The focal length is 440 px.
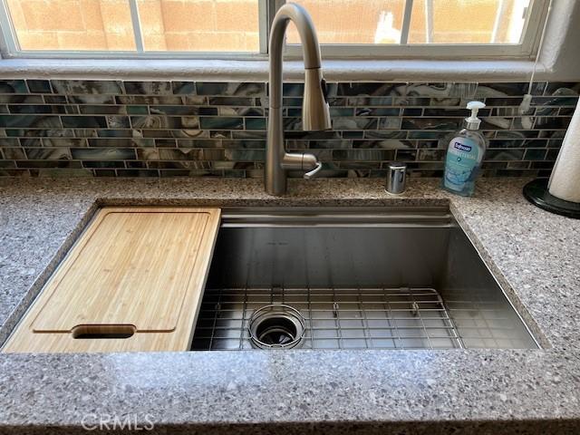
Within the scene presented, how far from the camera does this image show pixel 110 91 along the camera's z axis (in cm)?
105

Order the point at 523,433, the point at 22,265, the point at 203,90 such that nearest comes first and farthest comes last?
the point at 523,433 < the point at 22,265 < the point at 203,90

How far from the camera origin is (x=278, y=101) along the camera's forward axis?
0.97m

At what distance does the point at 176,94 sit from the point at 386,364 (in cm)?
77

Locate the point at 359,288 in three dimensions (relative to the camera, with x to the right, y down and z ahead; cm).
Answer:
(17, 18, 110)

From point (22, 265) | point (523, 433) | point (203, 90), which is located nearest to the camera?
point (523, 433)

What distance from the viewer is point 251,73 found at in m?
1.05

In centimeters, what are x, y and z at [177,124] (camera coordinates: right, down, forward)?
(-28, -23, 109)

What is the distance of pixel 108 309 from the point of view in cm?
76

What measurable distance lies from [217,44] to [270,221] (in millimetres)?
466

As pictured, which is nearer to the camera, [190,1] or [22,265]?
[22,265]

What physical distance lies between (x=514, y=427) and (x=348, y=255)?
58cm

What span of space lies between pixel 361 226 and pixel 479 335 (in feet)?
1.15

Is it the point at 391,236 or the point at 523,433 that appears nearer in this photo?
the point at 523,433

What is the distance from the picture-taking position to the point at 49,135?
1.10 metres

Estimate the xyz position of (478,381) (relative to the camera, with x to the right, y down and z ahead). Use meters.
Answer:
(0.26, 0.23, 0.61)

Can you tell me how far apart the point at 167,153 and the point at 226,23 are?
1.16 ft

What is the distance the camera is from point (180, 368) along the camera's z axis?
62 centimetres

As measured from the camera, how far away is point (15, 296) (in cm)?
74

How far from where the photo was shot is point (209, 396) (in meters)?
0.58

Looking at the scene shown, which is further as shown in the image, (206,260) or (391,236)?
(391,236)

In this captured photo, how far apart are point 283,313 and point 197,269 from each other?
0.26 meters

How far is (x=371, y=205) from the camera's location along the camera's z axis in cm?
109
